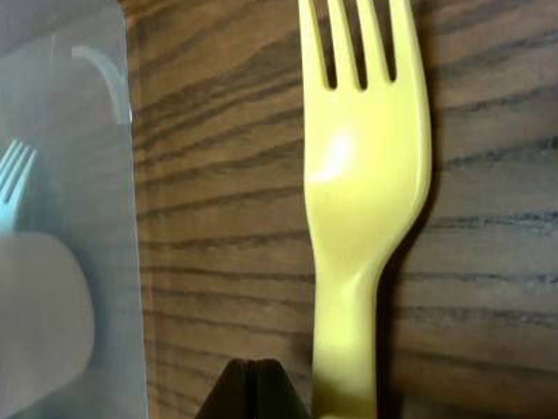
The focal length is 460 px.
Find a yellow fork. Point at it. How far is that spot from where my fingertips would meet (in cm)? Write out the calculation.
Where the fingertips would meet: at (246, 386), depth ~ 9.5 cm
Yellow fork: at (366, 123), depth ~ 8.5 cm
Forward = object depth - fingertip depth = 8.5 - 9.5 = -1.0 cm
Right of the fingertips ~ 2.2 cm
Down from the fingertips ~ -5.3 cm
Straight-line distance = sqrt(forward**2 + right**2 + down**2) = sqrt((-1.0)**2 + 2.2**2 + (-5.3)**2) = 5.8 cm
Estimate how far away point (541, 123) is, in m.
0.070
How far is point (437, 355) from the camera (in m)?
0.084
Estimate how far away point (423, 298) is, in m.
0.085
